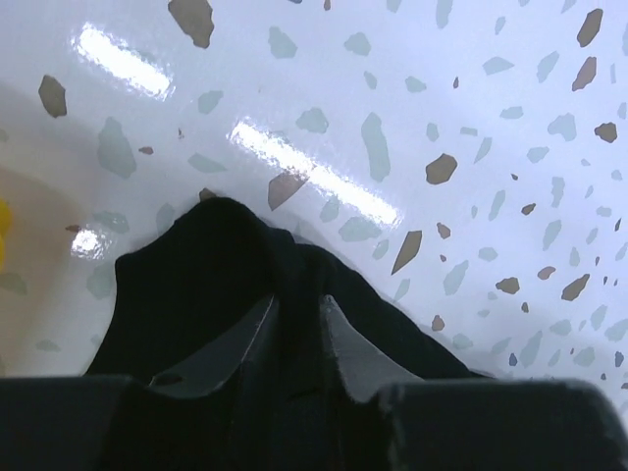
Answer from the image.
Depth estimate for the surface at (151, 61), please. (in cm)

14.3 centimeters.

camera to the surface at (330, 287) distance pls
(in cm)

17.9 centimeters.

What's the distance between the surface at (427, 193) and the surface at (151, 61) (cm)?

13.7 centimeters.

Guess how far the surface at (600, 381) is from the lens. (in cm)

28.9 centimeters.

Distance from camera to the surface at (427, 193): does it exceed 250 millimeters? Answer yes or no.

No.

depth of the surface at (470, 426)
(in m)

0.031 meters.

